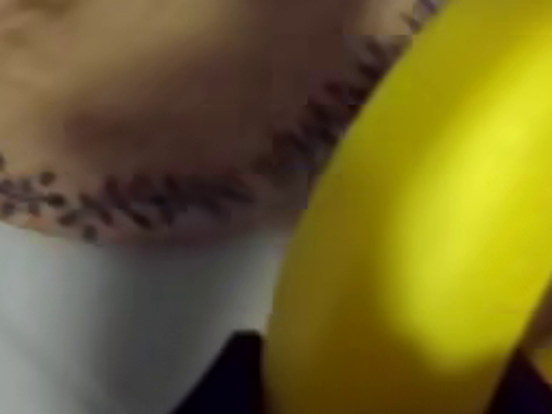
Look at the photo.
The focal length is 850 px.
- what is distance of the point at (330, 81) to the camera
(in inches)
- Approximately 12.7in.
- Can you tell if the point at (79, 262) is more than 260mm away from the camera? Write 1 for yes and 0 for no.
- 1
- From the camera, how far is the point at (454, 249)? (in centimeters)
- Approximately 8.8cm.
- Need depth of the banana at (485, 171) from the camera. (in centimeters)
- Approximately 8.5cm.
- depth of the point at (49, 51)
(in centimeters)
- Approximately 32.3cm.
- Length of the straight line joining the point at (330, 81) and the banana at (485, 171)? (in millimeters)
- Approximately 241mm.
